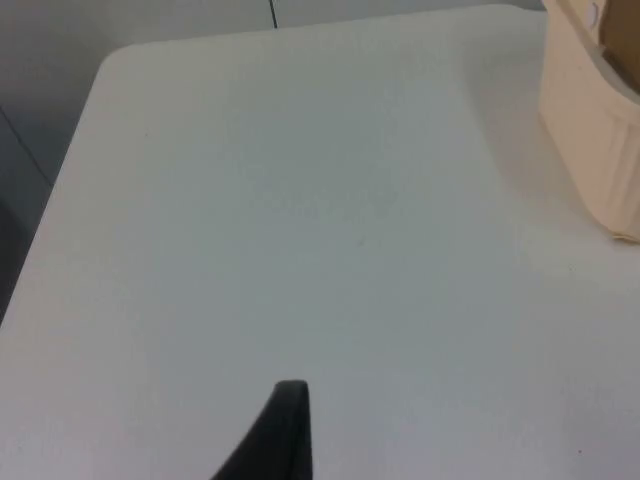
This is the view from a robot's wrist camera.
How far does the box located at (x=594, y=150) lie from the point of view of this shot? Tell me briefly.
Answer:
The camera sees the box located at (x=594, y=150) at a depth of 47.0 cm.
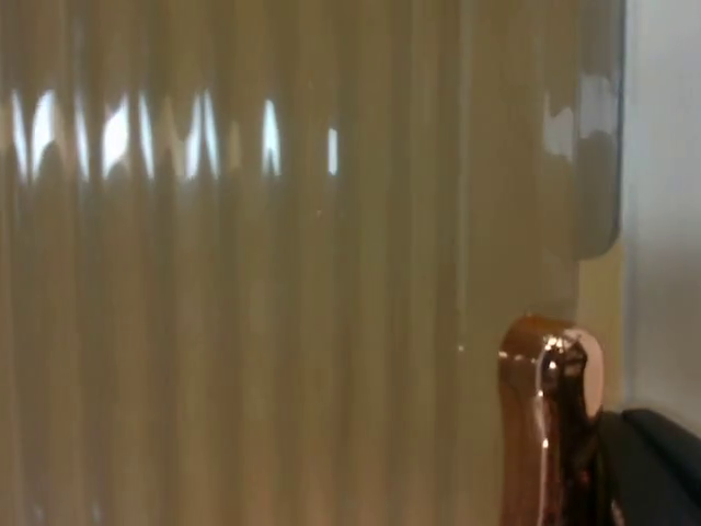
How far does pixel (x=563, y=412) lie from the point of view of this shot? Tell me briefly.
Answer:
The camera sees pixel (x=563, y=412) at a depth of 11.0 cm.
